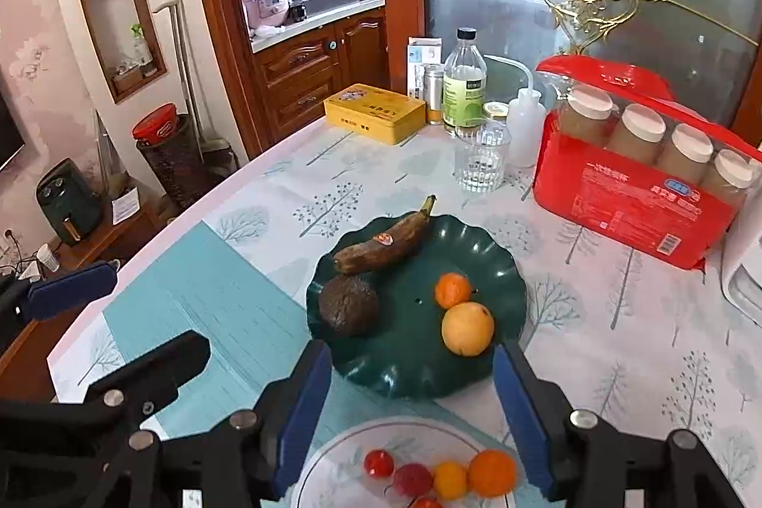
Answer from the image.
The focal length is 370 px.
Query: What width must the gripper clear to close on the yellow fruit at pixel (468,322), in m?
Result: 0.050 m.
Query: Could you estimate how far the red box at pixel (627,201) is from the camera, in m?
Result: 0.403 m.
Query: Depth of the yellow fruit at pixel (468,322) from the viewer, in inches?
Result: 13.4 in.
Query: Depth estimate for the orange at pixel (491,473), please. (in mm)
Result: 257 mm.
